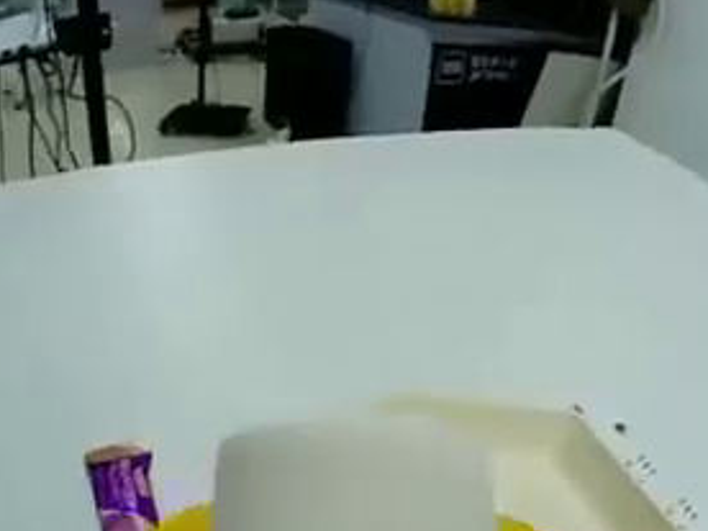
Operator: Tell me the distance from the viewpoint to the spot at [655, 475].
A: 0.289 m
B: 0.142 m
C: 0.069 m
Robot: A
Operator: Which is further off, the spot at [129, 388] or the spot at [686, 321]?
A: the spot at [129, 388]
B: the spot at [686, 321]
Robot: B
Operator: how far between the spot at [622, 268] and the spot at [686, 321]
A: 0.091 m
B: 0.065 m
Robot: A
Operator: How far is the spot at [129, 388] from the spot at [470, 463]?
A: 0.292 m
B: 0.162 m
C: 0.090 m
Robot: A
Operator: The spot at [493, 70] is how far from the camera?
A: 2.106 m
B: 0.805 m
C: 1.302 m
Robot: A
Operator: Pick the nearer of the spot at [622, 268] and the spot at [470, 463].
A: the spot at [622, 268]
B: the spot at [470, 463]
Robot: B
